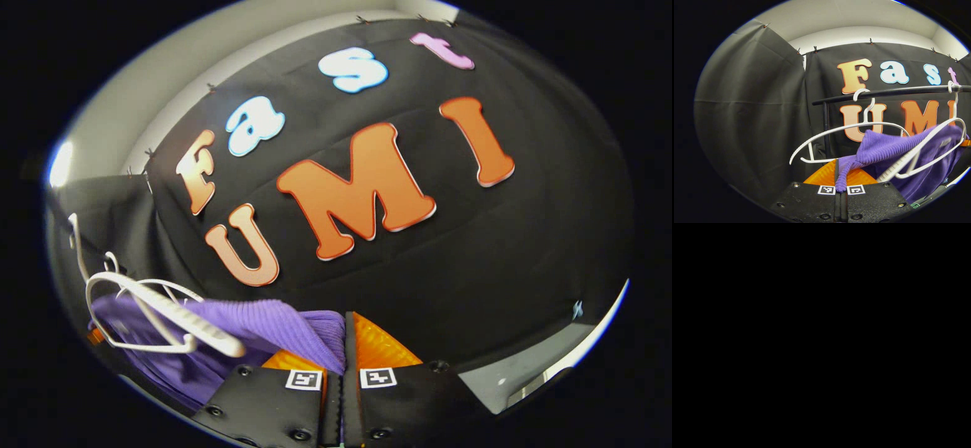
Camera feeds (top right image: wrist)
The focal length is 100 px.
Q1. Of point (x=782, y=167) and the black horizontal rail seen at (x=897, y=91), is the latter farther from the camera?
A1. no

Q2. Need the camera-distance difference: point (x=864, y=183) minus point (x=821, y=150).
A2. -75.7 cm

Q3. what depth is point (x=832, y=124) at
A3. 81.6 cm

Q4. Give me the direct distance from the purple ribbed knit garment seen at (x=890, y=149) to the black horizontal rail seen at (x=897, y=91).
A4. 15.1 cm

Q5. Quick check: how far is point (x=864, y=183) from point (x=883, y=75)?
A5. 78.8 cm

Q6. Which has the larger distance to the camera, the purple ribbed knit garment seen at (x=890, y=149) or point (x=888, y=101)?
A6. point (x=888, y=101)

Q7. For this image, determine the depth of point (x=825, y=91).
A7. 84.3 cm

